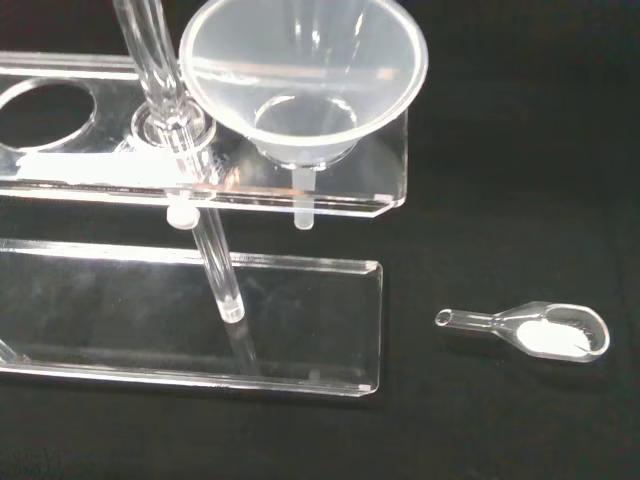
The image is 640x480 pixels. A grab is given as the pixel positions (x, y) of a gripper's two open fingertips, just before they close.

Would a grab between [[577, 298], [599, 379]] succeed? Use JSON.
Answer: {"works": true}

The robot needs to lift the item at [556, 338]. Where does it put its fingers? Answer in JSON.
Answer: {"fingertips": [[535, 282], [544, 384]]}

